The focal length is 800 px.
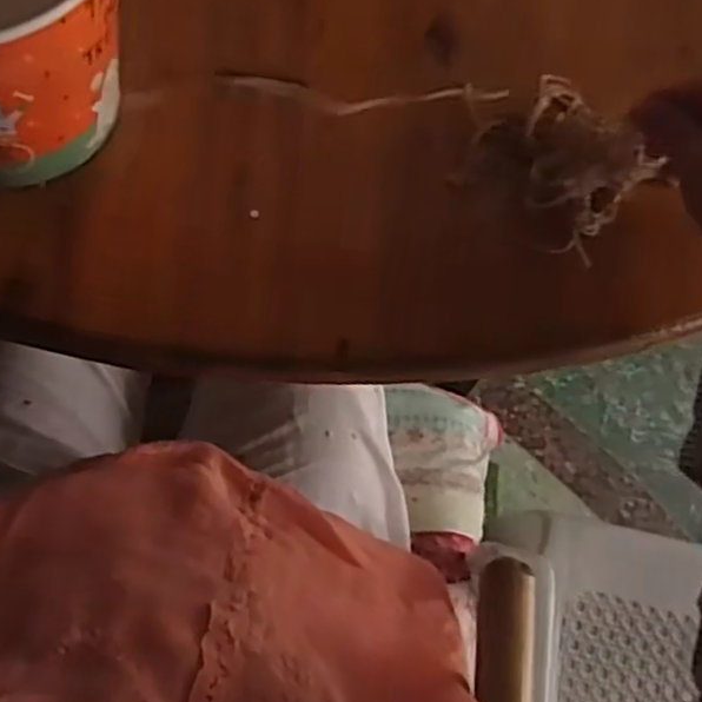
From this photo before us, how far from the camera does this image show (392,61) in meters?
0.54

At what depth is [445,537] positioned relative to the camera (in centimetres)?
68.8

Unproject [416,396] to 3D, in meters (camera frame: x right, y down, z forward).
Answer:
(0.054, 0.041, 0.765)

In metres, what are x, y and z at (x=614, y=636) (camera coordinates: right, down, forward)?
(0.223, 0.251, 0.765)

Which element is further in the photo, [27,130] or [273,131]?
[273,131]

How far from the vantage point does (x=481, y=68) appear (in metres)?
0.54

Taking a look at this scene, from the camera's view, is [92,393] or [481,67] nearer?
[481,67]

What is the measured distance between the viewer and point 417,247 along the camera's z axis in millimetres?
482

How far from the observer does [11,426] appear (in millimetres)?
572

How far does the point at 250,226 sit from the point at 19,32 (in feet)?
0.56

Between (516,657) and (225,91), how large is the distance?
1.241ft

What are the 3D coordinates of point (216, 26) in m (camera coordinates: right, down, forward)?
(-0.092, -0.216, 0.521)

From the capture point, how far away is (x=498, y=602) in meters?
0.49

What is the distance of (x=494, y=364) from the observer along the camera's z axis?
0.47 meters

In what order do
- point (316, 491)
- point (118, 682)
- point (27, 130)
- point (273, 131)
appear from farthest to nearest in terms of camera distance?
point (316, 491)
point (273, 131)
point (27, 130)
point (118, 682)

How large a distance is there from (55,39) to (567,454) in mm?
1056

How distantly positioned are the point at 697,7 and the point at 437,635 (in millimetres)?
454

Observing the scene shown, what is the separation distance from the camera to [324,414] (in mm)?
629

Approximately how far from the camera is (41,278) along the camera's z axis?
0.44 metres

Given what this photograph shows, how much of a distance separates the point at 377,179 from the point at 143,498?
244 millimetres

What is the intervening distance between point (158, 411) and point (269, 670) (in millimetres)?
378

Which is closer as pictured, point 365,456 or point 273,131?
point 273,131

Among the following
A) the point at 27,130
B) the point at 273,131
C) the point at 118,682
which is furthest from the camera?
the point at 273,131
